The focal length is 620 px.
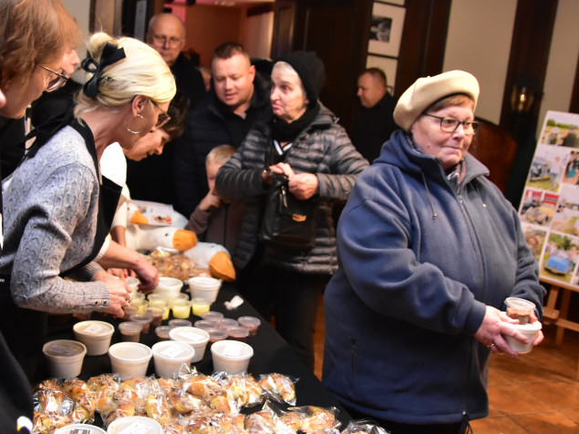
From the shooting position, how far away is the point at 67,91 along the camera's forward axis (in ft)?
9.26

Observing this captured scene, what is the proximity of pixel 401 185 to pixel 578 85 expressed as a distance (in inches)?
191

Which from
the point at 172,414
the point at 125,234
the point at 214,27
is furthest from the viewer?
the point at 214,27

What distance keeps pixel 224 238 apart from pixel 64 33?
1.89 metres

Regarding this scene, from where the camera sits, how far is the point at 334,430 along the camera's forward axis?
5.01ft

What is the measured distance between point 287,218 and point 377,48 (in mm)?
3679

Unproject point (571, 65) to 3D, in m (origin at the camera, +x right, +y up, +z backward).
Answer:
(2.63, 1.42, -6.18)

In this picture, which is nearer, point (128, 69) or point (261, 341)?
point (128, 69)

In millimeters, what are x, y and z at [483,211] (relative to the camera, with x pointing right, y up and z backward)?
(605, 17, -2034)

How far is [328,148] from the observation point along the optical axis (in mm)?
2984

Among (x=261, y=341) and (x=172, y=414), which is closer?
(x=172, y=414)

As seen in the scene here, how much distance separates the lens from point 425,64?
6147mm

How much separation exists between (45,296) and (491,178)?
16.1 feet

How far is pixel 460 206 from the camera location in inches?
77.8

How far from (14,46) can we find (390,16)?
518cm

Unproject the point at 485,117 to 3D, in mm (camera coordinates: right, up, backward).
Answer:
(1968, 1003, -6544)

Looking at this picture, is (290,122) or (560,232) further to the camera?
(560,232)

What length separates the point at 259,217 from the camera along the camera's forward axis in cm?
303

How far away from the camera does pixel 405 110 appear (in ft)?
6.77

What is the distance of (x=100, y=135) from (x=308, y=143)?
1385mm

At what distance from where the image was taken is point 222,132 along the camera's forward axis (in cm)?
348

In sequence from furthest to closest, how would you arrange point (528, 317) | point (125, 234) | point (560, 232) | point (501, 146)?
point (501, 146) → point (560, 232) → point (125, 234) → point (528, 317)

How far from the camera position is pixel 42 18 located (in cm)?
135
